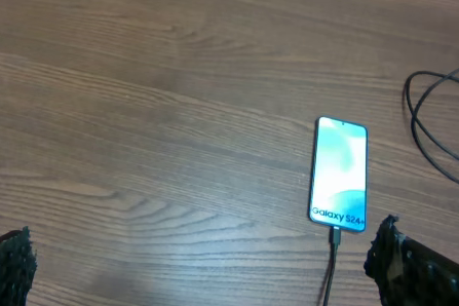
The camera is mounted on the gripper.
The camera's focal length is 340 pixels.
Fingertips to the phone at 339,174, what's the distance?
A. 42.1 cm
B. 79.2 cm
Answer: A. 42.1 cm
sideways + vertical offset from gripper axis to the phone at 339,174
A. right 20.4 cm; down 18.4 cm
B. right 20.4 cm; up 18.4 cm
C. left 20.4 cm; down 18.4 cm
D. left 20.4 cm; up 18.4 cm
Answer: A. right 20.4 cm; down 18.4 cm
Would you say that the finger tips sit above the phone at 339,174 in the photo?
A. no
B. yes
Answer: A. no
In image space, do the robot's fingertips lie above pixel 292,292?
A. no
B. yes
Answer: B. yes
